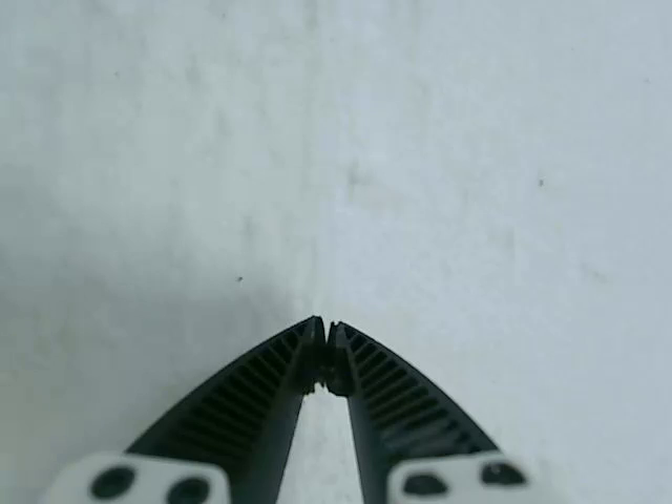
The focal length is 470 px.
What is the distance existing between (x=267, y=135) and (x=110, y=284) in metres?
0.06

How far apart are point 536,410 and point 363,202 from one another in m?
0.11

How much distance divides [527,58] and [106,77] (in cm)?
16.0

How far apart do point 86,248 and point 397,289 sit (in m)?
0.10

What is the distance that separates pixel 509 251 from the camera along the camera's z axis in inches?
7.54

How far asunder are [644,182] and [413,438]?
0.20 metres

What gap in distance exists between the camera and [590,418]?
203mm

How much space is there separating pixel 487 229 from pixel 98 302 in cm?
13.8

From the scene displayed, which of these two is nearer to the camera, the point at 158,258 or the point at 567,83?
the point at 158,258

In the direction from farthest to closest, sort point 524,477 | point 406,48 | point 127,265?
point 406,48 > point 127,265 > point 524,477

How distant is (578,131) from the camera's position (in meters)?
0.21

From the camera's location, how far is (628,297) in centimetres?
21.4

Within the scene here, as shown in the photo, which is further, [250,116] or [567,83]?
[567,83]

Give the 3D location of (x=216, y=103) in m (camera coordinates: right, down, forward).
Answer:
(-0.039, -0.045, 0.144)

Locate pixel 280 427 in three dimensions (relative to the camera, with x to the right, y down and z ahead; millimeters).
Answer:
(-14, 36, 98)

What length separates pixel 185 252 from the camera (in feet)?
0.46

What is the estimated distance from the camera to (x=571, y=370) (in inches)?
7.86

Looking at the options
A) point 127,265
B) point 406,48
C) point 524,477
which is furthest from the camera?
point 406,48

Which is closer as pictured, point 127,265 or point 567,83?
point 127,265

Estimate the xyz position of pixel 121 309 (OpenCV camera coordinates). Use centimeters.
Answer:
(-6.3, 1.6, 13.2)

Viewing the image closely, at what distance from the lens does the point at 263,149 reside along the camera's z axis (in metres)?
0.15

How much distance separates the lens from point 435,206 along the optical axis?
177mm

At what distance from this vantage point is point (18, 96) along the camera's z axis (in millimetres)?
123
